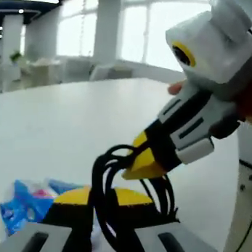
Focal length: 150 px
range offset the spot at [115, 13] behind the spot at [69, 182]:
212.6 cm.
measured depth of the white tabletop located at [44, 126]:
45.0 cm.
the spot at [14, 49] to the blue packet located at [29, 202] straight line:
576.0 cm.
